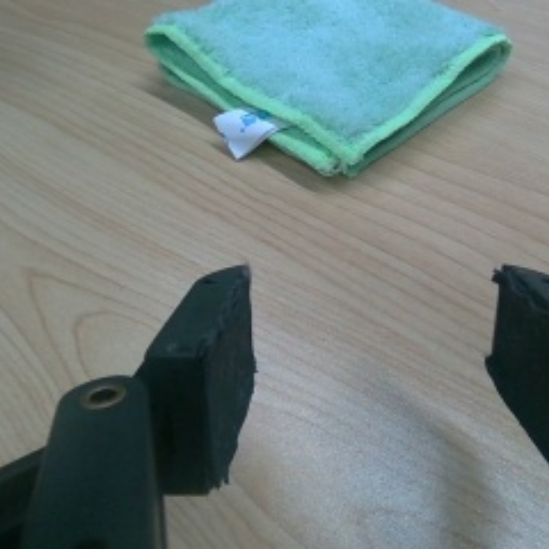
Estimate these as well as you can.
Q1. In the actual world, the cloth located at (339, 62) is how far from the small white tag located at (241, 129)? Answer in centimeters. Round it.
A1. 6 centimeters

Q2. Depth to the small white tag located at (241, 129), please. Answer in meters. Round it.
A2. 0.20 meters

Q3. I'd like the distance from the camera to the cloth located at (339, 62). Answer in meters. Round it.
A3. 0.21 meters

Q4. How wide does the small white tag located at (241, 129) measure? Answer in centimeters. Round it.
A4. 2 centimeters

